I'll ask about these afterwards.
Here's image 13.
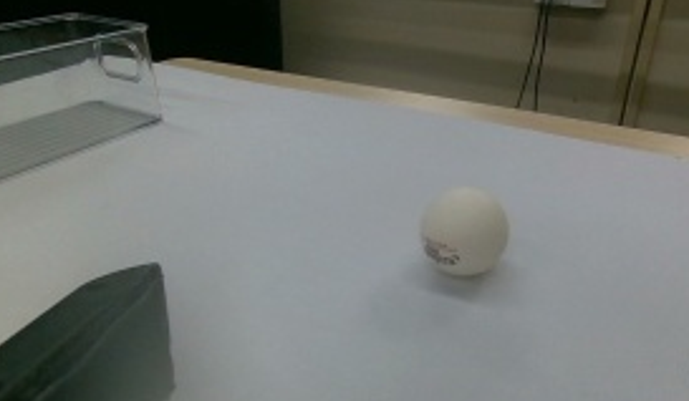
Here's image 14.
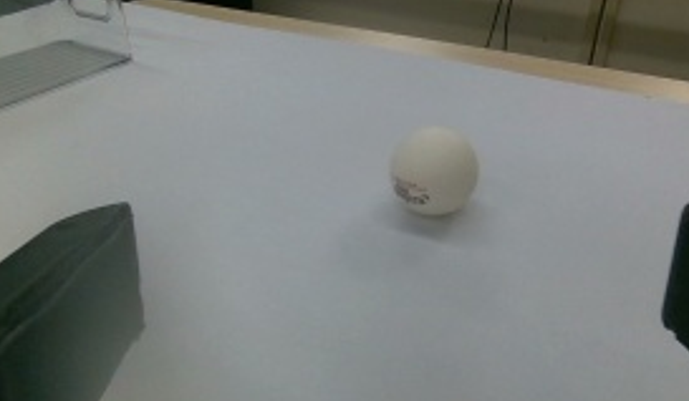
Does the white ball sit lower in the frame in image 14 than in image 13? no
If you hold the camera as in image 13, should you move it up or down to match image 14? down
